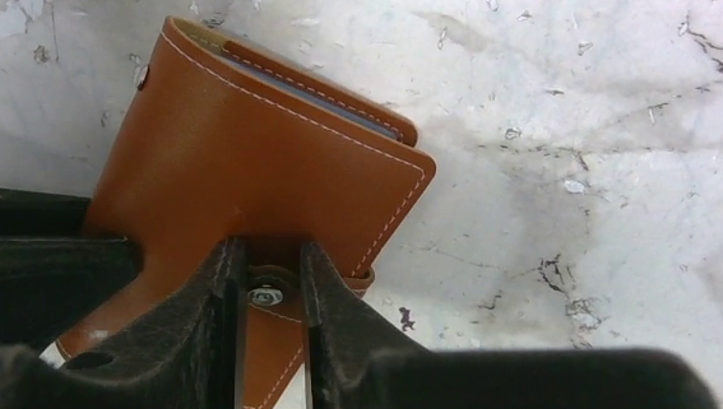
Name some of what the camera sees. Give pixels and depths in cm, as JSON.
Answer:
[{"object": "card holder", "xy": [248, 149], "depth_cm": 13.5}]

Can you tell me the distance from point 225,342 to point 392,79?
0.09 m

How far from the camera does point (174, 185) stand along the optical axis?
0.14 meters

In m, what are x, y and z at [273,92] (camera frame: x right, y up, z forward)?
(-0.021, 0.027, 0.129)

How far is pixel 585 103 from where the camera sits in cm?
15.0

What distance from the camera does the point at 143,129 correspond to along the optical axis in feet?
0.44

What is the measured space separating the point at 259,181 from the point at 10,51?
0.09 metres

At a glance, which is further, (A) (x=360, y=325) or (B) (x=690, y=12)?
(B) (x=690, y=12)

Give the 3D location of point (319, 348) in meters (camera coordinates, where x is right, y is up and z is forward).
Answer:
(-0.007, -0.022, 0.086)

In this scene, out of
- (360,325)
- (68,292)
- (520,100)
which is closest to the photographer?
(360,325)

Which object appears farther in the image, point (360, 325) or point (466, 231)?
point (466, 231)

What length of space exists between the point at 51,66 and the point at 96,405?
143 mm

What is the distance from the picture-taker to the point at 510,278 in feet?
0.57

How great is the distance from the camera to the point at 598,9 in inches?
5.51

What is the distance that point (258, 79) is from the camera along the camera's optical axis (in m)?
0.13

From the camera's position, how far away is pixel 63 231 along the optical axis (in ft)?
0.47

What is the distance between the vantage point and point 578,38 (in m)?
0.14

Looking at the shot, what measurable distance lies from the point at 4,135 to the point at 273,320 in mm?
104
